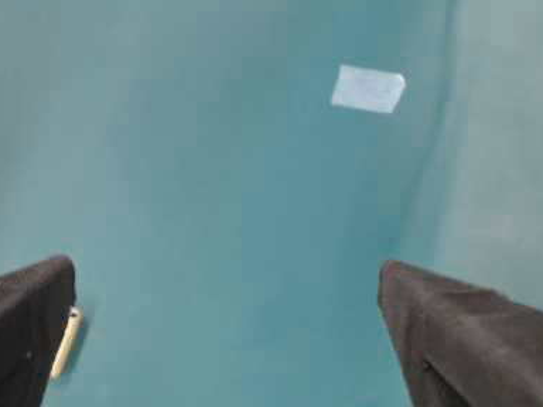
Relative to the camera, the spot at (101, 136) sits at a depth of 34.8 cm.
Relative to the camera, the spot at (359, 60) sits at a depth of 37.3 cm.
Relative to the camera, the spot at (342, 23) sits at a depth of 37.8 cm.
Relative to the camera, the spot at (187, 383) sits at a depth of 32.3 cm.
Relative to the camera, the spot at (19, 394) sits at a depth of 12.9 cm.
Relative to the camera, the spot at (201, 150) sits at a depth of 35.2 cm.
